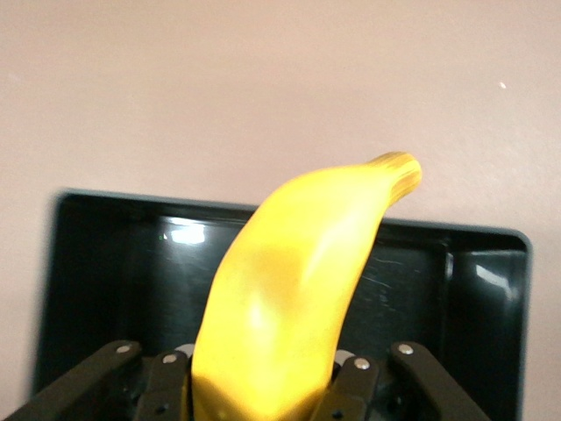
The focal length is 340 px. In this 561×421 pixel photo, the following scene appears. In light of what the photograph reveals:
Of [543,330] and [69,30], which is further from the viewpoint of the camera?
[69,30]

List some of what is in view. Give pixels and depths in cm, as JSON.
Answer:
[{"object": "banana", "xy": [298, 264], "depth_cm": 10.4}]

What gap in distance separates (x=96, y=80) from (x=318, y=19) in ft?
0.759

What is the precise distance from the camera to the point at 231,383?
0.326 feet

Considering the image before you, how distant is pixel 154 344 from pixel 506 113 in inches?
15.53

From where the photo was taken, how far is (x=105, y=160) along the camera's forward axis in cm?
33.9

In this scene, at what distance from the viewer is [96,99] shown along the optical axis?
1.125ft

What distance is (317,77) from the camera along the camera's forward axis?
32.6cm

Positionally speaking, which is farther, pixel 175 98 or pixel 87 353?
pixel 175 98

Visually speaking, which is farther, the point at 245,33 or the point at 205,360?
the point at 245,33

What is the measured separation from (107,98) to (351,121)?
0.245 metres

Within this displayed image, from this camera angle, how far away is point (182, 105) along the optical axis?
0.335 meters

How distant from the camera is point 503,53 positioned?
0.313m

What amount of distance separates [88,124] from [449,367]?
41.0 centimetres

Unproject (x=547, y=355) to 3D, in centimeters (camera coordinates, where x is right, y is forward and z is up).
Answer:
(23.2, 29.7, -12.4)

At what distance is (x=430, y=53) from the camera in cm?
31.9

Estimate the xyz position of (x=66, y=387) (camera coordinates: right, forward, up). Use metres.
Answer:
(-0.064, 0.100, -0.051)

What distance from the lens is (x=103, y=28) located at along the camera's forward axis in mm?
346
